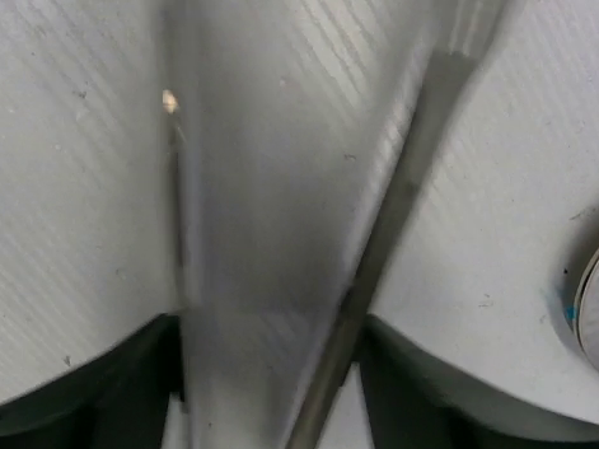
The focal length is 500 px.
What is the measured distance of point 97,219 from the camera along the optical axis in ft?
0.43

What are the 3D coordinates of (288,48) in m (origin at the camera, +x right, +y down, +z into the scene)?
(-0.003, -0.042, 0.121)

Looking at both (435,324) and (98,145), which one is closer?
(98,145)

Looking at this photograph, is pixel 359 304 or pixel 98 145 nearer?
pixel 98 145

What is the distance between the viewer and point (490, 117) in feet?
0.44

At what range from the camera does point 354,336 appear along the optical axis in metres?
0.15

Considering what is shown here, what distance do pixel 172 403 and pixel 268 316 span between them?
2.23 inches

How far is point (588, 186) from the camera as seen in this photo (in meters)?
0.14

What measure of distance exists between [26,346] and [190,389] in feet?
0.20

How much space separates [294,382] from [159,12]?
4.42 inches

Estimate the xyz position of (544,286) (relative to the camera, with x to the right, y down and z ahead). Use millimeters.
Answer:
(74, 19, 154)

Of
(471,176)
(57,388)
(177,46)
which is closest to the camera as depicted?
(57,388)

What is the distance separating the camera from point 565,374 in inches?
6.61

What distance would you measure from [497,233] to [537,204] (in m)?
0.01

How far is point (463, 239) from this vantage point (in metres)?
0.15

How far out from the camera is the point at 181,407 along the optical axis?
0.340ft

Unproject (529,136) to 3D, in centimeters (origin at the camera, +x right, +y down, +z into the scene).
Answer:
(6.1, -2.3, 13.6)

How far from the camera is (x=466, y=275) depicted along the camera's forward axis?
5.91 inches

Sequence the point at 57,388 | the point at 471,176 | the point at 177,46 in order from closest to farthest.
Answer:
1. the point at 57,388
2. the point at 177,46
3. the point at 471,176

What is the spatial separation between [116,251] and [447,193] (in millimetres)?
92

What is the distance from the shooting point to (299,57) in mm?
122

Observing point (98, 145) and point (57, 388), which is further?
point (98, 145)
